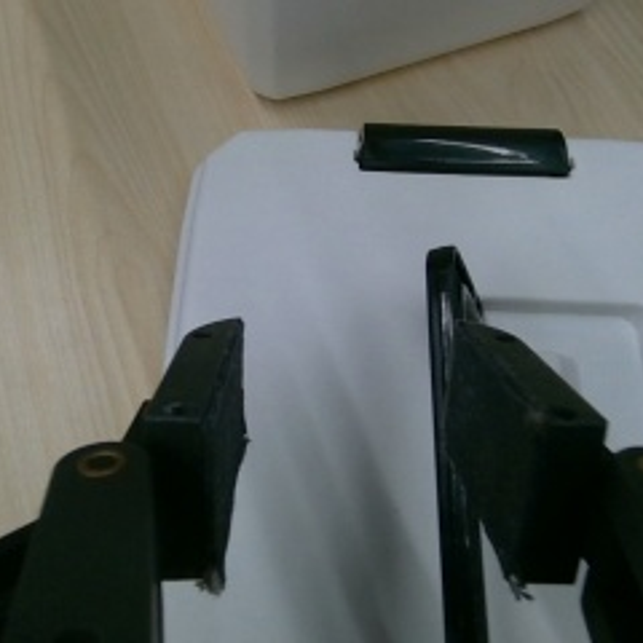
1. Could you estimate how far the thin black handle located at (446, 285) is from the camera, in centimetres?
11.8
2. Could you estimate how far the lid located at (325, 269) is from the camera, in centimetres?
17.5
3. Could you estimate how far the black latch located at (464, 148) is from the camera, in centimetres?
18.6
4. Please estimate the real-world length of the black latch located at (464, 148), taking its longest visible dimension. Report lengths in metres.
0.066
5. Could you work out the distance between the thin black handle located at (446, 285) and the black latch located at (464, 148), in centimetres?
8.8
